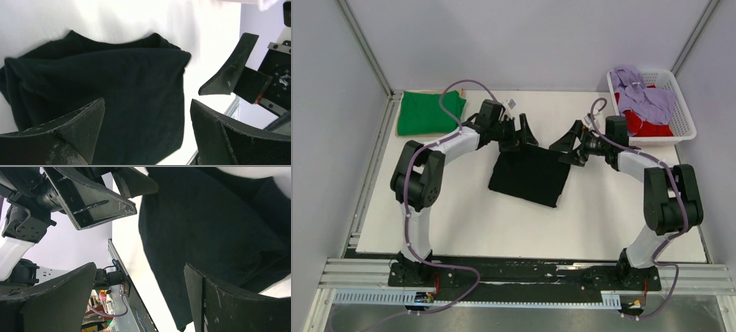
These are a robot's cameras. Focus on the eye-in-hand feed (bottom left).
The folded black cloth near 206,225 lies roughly 12.5 centimetres from the fingertips.
